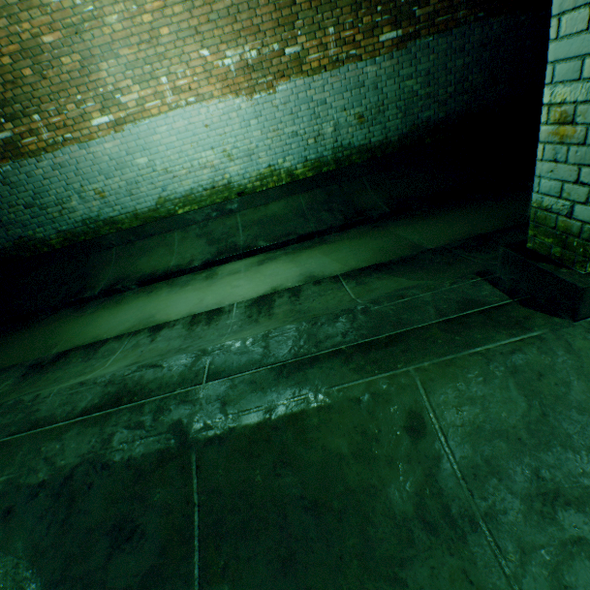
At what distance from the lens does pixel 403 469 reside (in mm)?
1467

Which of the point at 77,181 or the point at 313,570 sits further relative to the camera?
the point at 77,181

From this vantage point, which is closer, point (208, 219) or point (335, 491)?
point (335, 491)

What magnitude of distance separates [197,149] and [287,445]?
5.54 m

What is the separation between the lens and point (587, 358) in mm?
1579

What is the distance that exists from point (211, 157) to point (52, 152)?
8.81 feet

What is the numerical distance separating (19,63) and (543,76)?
8.77 metres

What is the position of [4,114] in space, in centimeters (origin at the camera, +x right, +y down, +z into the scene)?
(-469, -291, 501)

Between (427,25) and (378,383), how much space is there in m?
6.23

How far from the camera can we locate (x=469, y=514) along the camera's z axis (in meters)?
1.33

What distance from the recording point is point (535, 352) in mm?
1632

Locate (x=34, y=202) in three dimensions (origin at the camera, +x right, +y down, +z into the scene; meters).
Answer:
(-4.82, -1.70, 5.73)

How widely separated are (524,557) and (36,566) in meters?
2.18

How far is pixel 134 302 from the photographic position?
4.74 m

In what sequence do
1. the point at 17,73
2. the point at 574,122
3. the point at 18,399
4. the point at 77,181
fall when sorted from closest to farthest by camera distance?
the point at 574,122, the point at 18,399, the point at 17,73, the point at 77,181

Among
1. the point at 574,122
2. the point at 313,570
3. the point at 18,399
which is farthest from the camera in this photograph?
the point at 18,399

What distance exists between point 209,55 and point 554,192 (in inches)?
211

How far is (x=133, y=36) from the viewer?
15.3 ft

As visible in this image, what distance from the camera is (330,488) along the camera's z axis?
1.47m

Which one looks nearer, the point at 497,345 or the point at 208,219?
the point at 497,345

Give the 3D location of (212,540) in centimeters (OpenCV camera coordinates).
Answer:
(-38, 114, 144)

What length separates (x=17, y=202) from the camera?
570 centimetres

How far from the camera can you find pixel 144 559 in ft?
4.74
